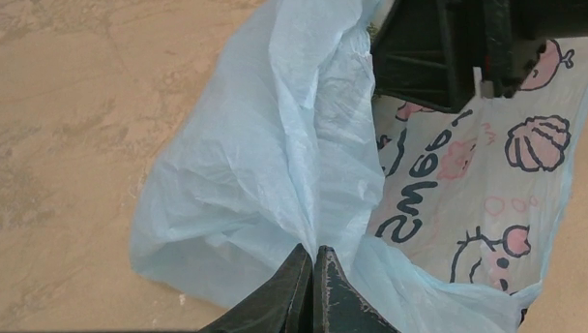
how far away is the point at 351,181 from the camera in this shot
0.156 m
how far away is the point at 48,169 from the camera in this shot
0.455 m
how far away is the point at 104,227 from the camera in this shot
0.419 m
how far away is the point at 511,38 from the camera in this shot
0.165 m
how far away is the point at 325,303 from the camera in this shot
0.091 m
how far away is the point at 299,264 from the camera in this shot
0.120 m
